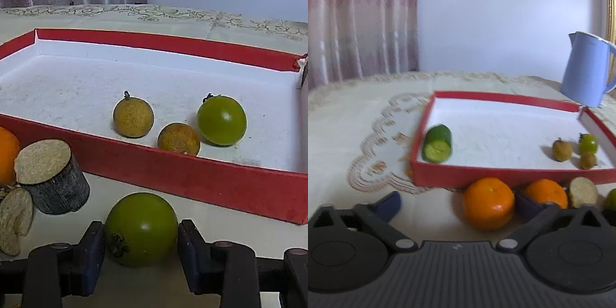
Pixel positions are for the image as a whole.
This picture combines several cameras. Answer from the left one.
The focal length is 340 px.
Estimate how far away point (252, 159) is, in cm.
22.5
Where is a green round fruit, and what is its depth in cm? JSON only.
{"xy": [141, 228], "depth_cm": 12.7}
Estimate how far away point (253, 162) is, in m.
0.223
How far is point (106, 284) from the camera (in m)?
0.148
